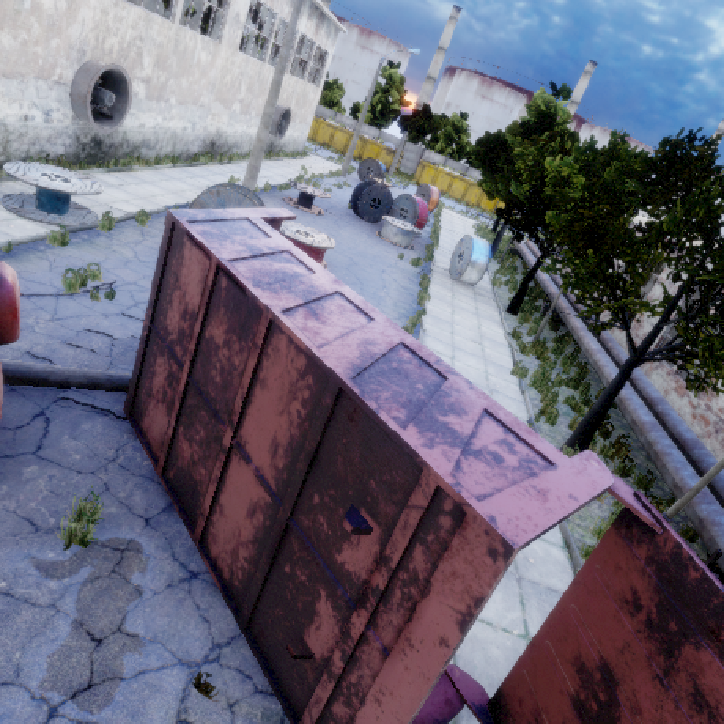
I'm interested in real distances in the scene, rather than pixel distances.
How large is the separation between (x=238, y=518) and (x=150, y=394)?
8.14 feet

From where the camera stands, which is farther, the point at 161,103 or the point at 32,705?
the point at 161,103

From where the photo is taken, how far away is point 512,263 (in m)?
30.6

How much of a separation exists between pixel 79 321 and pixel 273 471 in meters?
6.27

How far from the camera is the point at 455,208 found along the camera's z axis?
47.3 meters

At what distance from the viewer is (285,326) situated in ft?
15.1

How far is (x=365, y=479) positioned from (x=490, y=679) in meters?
3.60

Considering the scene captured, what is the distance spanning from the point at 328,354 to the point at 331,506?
4.12 feet

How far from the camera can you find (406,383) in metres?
4.49

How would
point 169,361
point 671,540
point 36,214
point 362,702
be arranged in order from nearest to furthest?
point 671,540 < point 362,702 < point 169,361 < point 36,214

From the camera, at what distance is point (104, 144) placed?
1785 centimetres

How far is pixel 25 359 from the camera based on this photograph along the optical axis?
7.93 metres

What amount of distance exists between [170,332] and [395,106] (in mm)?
60586

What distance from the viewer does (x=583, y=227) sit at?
28.4ft

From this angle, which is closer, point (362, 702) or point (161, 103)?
point (362, 702)

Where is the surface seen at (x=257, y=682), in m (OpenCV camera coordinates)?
(-0.97, 3.01, 5.15)

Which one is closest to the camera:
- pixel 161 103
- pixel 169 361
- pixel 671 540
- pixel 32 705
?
pixel 671 540

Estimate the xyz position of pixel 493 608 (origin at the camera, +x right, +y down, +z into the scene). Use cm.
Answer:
(175, 321, 686)

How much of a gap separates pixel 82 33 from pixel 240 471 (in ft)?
52.6

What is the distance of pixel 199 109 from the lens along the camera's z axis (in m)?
22.8

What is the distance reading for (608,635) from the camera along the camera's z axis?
4245 millimetres

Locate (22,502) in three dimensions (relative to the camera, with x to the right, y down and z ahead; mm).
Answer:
(-3704, 1509, 5923)
